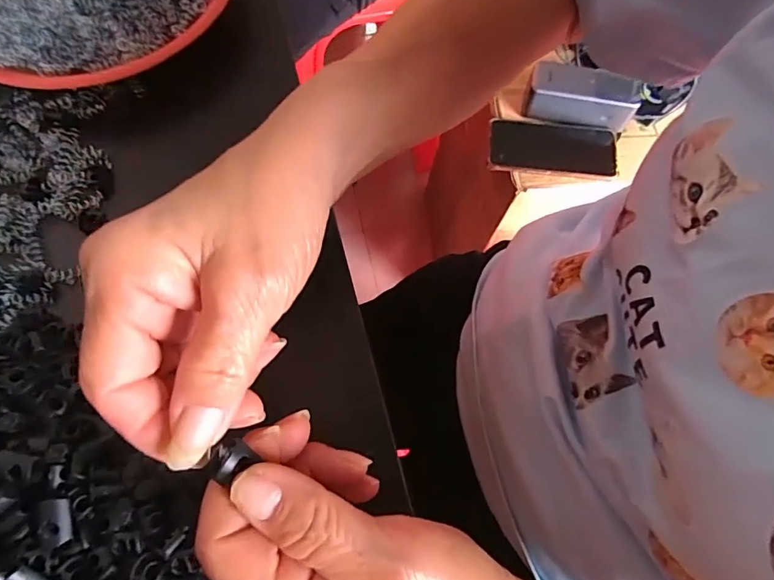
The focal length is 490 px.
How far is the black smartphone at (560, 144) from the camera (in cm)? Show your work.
Opposite edges: (489, 144), (616, 152)
Actual size across the view ≈ 15.8 cm
Size in the image = sqrt((616 - 489)^2 + (152 - 144)^2) = 127 px
Depth = focal length * actual size / size in the image = 490 * 15.8 / 127 = 61.0 cm
